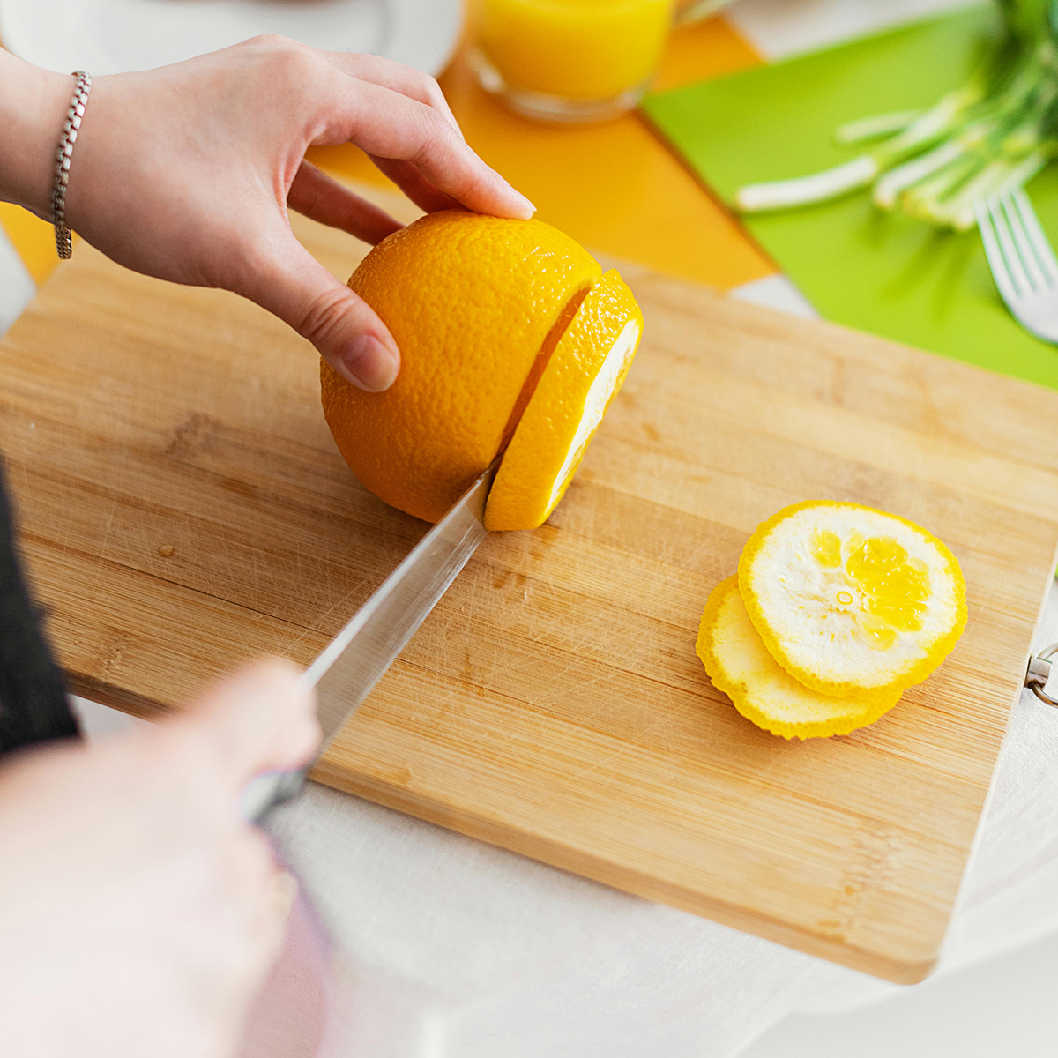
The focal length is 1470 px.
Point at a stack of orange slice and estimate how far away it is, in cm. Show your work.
Location: (830, 619)
Opposite edges: (712, 681), (951, 554)
Size in the image = sqrt((951 - 712)^2 + (681 - 554)^2) = 271 px
Actual size ≈ 7.4 cm
Distance from the camera = focal length * actual size / size in the image = 1470 * 7.4 / 271 = 40.1 cm
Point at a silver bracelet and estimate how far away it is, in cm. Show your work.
Location: (64, 163)
Opposite edges: (60, 256), (79, 70)
Size in the image = sqrt((79 - 60)^2 + (256 - 70)^2) = 187 px
Actual size ≈ 4.9 cm
Distance from the camera = focal length * actual size / size in the image = 1470 * 4.9 / 187 = 38.5 cm
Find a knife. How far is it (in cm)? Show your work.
Location: (381, 634)
Opposite edges: (248, 818), (498, 456)
Size in the image = sqrt((498 - 248)^2 + (818 - 456)^2) = 440 px
Actual size ≈ 11.5 cm
Distance from the camera = focal length * actual size / size in the image = 1470 * 11.5 / 440 = 38.4 cm
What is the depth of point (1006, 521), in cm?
45.5
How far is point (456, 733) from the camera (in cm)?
40.3
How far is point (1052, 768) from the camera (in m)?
0.436
